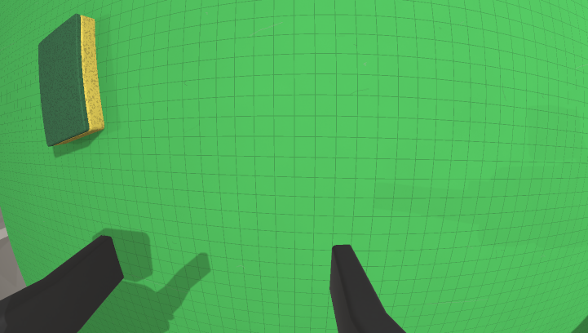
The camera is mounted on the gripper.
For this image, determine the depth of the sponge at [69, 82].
16 centimeters

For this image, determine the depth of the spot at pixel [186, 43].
17 centimeters

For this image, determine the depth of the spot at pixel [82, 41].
16 centimeters

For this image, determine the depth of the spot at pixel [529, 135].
15 centimeters

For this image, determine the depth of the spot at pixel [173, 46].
17 centimeters

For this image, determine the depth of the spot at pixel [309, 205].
19 centimeters

